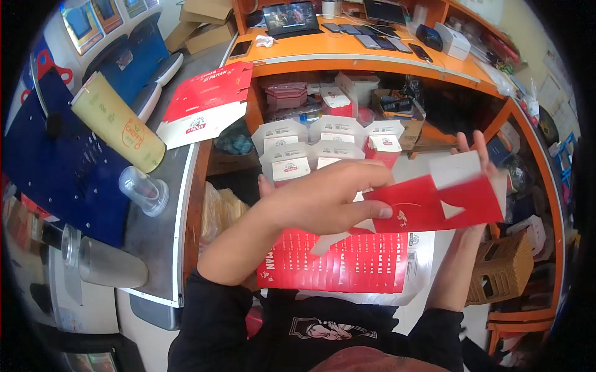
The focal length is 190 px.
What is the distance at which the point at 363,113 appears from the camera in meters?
1.132

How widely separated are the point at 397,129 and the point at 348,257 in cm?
83.6

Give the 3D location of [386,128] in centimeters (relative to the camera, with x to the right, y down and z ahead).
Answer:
(50.3, -30.5, 92.3)

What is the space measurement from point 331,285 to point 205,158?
454 millimetres

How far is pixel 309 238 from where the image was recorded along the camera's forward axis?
1.414ft

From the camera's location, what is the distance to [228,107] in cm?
46.9

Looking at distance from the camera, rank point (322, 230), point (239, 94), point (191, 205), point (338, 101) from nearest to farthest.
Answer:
point (322, 230) < point (191, 205) < point (239, 94) < point (338, 101)

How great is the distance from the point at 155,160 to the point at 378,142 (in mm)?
965

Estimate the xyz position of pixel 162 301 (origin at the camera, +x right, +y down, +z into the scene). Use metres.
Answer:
(-0.262, 0.235, 0.263)

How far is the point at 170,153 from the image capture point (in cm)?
42.8

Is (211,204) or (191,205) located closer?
(191,205)

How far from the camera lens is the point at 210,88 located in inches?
20.83

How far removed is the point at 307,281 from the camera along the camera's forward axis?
398 mm

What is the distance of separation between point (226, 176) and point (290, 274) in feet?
4.040

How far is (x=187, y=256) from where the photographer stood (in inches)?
13.46

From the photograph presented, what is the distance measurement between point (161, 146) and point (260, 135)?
0.591 meters

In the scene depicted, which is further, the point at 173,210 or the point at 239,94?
the point at 239,94

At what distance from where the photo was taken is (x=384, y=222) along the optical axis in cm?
21.8

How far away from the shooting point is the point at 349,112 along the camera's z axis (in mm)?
898

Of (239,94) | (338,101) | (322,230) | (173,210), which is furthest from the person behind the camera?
(338,101)

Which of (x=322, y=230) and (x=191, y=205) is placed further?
(x=191, y=205)

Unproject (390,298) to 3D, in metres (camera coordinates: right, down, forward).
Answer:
(0.265, 0.312, 0.409)

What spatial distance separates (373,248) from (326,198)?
0.915 feet
